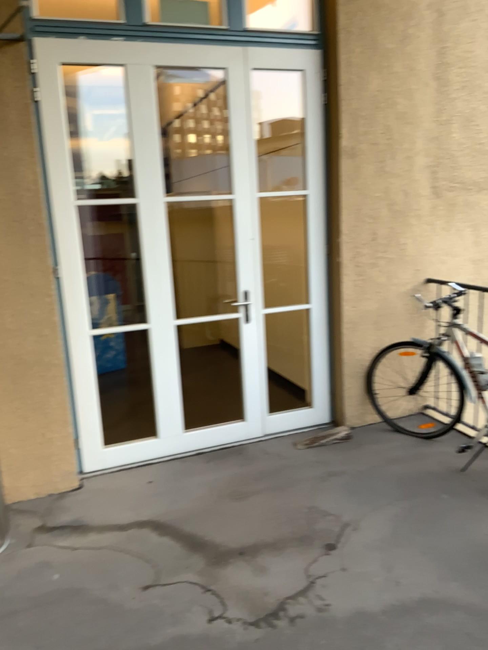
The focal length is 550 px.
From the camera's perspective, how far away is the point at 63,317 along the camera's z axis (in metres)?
3.16

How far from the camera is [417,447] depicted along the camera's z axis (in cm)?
354

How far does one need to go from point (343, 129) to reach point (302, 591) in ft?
9.01

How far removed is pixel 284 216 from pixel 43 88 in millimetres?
2386

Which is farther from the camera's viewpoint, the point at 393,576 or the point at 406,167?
the point at 406,167

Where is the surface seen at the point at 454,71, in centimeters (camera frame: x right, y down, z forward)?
(146, -170, 376)

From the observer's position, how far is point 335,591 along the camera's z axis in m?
2.28

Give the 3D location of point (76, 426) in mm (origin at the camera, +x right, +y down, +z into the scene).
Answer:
(-1021, 667, 3342)

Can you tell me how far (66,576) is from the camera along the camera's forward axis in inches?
97.8

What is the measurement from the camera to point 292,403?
4.55 metres

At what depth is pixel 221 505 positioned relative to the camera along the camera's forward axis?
300cm

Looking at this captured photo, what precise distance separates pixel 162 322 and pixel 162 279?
28 cm

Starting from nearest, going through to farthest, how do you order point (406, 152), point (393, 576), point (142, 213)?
point (393, 576) < point (142, 213) < point (406, 152)

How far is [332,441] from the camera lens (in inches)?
147

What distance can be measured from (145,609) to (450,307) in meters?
2.60

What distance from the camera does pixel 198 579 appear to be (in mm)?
2412

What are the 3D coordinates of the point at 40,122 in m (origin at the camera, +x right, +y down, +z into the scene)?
(-1.12, -1.09, 3.03)

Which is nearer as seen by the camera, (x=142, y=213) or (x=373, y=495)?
(x=373, y=495)

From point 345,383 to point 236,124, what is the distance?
6.31 feet

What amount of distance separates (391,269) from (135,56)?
7.12 feet

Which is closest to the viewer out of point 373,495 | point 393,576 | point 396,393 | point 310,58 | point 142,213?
point 393,576

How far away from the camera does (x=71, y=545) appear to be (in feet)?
8.88

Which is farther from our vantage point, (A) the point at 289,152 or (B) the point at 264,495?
(A) the point at 289,152
